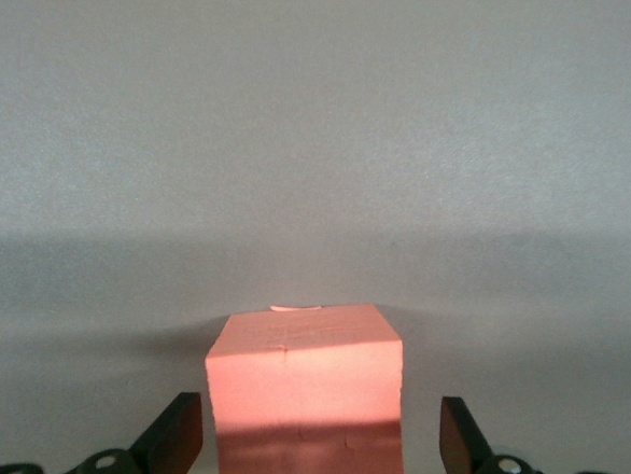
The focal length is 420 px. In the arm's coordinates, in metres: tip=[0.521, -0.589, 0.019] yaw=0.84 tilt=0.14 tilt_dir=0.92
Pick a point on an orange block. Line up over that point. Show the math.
Orange block: pixel (307, 404)
Where the gripper would land: (321, 421)
Gap right in the picture ≈ -0.006 m
Gap up in the picture ≈ 0.023 m
Picture right, in the arm's axes = (cos(yaw), sin(yaw)) = (cos(0.84), sin(0.84)) = (0.667, 0.745)
Picture up, in the arm's axes = (-sin(yaw), cos(yaw)) = (-0.745, 0.667)
Move = gap right × picture right + gap up × picture up = -0.006 × (0.667, 0.745) + 0.023 × (-0.745, 0.667) = (-0.021, 0.011) m
Target = tip + move = (0.521, -0.589) + (-0.021, 0.011) = (0.500, -0.578) m
Distance to move = √((-0.021)² + 0.011²) = 0.024 m
Lined up to begin with (within 0.02 m)? 0.024 ≥ 0.02, so no
